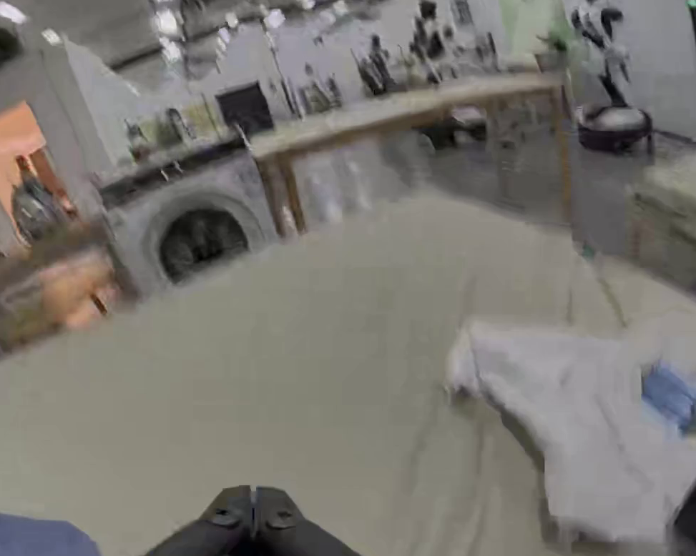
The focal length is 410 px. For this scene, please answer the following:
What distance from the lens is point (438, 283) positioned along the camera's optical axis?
26.94 inches

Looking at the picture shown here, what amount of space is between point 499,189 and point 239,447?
2.83 metres

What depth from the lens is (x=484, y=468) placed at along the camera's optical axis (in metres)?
0.36

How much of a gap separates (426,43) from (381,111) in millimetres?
2755

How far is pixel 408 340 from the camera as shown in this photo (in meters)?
0.56

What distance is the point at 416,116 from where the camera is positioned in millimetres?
1602

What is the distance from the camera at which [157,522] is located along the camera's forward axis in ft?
1.16

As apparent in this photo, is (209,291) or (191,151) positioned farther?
(191,151)

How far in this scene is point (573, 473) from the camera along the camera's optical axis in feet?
0.96

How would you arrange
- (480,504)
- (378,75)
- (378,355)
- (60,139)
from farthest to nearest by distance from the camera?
(378,75) > (60,139) > (378,355) > (480,504)

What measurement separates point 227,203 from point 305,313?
92.0 centimetres

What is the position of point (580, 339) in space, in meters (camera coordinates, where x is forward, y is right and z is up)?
(0.445, 0.284, -0.065)

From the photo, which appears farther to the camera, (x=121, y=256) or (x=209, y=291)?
(x=121, y=256)

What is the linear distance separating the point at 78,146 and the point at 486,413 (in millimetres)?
6534

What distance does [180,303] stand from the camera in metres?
0.85

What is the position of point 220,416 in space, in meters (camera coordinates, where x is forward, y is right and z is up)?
(0.496, -0.164, -0.183)

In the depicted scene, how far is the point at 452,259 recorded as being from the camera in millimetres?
746

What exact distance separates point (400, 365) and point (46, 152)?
21.644ft

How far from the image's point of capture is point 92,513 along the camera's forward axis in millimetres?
362

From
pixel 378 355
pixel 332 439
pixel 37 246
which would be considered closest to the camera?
pixel 332 439

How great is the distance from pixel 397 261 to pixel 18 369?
0.91m

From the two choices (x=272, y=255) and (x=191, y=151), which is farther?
(x=191, y=151)

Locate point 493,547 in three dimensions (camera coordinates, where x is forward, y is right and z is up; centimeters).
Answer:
(28.8, 13.8, -22.1)
